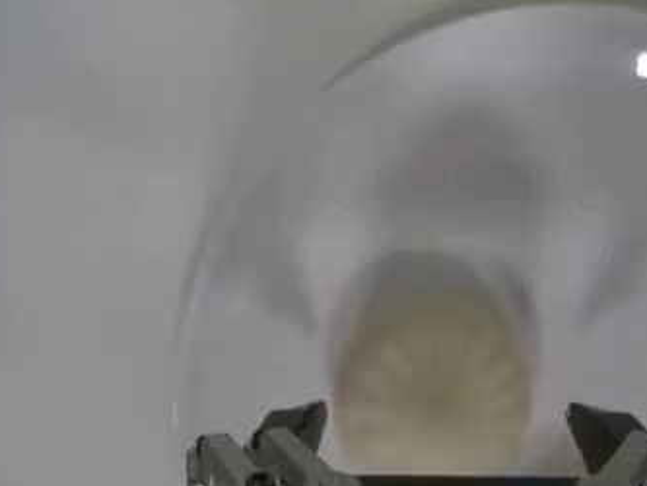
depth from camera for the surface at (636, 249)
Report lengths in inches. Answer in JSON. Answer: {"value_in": 10.1}
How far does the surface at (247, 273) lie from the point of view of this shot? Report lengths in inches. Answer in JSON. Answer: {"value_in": 10.4}
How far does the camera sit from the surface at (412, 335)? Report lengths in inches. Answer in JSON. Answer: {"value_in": 9.4}
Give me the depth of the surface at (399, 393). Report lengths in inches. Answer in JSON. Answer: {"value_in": 9.6}
